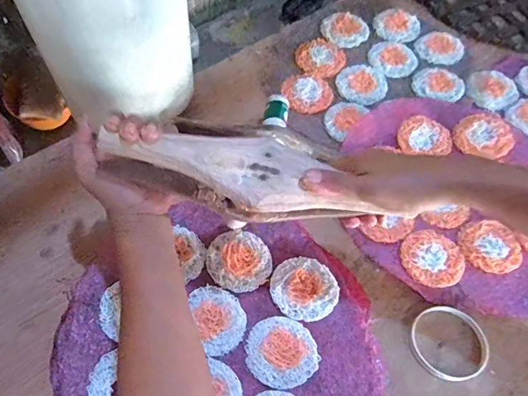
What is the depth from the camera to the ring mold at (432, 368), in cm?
52.3
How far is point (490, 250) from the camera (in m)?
0.57
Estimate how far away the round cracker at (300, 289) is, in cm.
53.6
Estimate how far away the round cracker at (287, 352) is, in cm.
49.9
